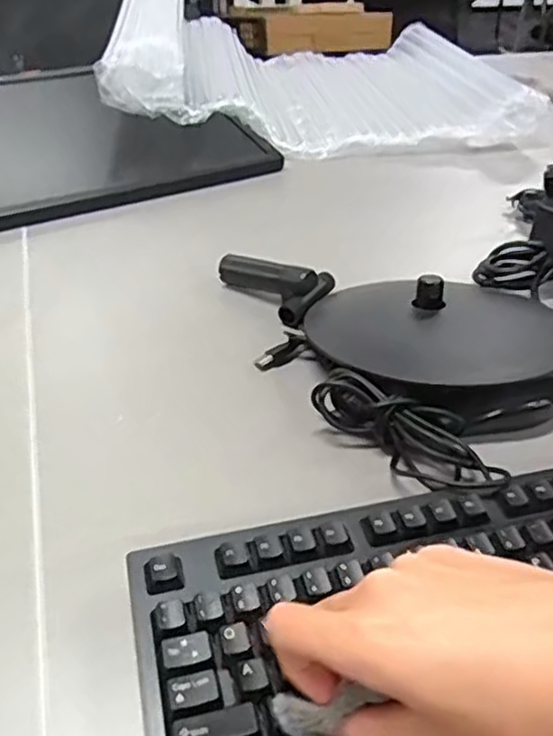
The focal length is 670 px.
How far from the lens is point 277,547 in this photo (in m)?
0.368

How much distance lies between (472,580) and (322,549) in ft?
0.393

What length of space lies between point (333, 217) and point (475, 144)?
11.92 inches

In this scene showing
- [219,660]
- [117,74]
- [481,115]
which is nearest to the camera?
[219,660]

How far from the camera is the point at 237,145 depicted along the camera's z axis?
2.897 feet

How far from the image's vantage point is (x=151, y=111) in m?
0.839

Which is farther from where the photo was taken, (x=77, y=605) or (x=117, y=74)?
(x=117, y=74)

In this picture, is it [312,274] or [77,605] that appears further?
[312,274]

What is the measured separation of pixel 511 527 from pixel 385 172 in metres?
0.589

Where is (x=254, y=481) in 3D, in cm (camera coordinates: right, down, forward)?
(-1.5, 7.7, 45.4)

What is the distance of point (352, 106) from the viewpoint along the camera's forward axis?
101.6 cm

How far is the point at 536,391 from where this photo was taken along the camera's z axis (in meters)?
0.488

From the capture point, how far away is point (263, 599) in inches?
13.49

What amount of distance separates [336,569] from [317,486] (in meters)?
0.097

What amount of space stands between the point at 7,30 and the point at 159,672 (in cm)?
221.5

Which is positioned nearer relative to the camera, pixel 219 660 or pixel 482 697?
pixel 482 697

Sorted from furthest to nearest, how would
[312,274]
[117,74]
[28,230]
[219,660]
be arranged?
[117,74]
[28,230]
[312,274]
[219,660]

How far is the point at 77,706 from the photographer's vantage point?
1.082ft

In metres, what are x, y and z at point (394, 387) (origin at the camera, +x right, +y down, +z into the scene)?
(0.083, 0.014, 0.475)

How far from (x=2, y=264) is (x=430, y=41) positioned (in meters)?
0.882

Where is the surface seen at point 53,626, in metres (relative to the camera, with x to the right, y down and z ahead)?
(-0.118, 0.137, 0.360)

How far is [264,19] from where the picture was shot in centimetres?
223.6

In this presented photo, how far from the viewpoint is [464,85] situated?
100.3 centimetres
